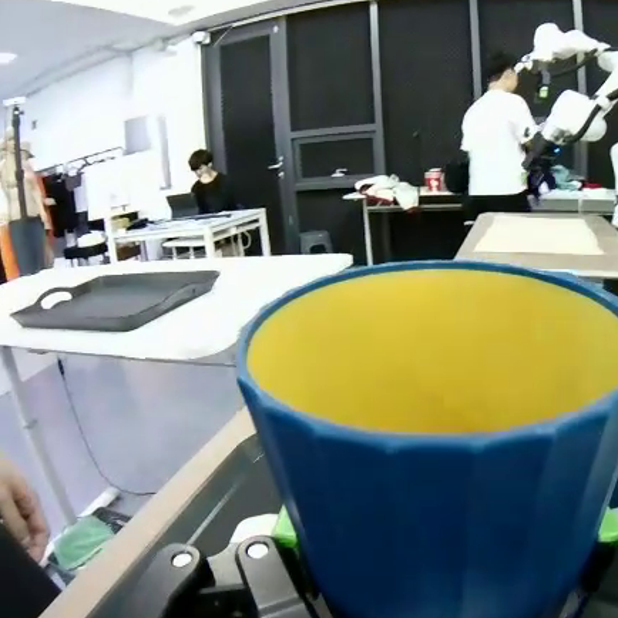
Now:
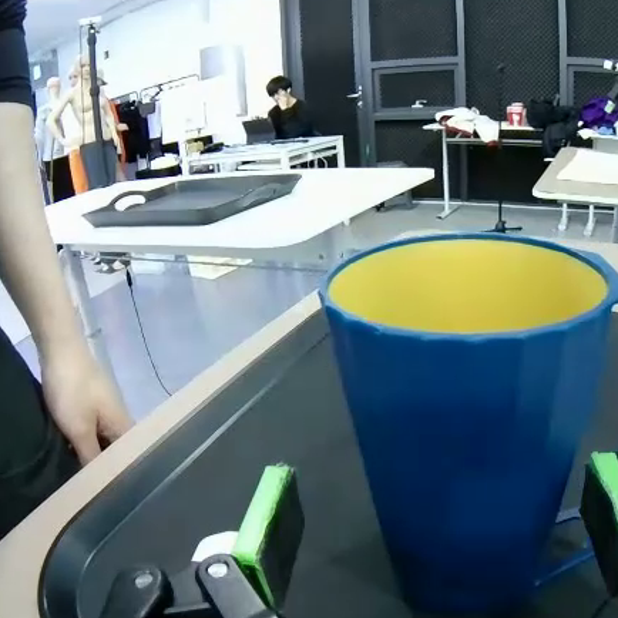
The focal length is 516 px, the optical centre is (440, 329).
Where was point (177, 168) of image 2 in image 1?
[103, 246]
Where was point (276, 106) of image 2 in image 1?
[199, 180]
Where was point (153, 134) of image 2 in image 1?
[79, 208]
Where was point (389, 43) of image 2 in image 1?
[308, 112]
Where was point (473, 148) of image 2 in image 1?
[393, 216]
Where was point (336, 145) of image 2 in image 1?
[259, 218]
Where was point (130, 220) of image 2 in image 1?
[56, 322]
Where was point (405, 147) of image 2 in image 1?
[326, 217]
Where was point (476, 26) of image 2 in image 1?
[393, 92]
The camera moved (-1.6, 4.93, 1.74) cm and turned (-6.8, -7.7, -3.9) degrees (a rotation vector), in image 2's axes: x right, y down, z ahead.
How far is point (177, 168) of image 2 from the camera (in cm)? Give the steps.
Match in image 1: (103, 246)
Lens distortion: too large to triangulate
Depth ~ 358.6 cm
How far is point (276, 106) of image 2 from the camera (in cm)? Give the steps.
Match in image 1: (199, 180)
Lens distortion: too large to triangulate
Depth ~ 402.7 cm
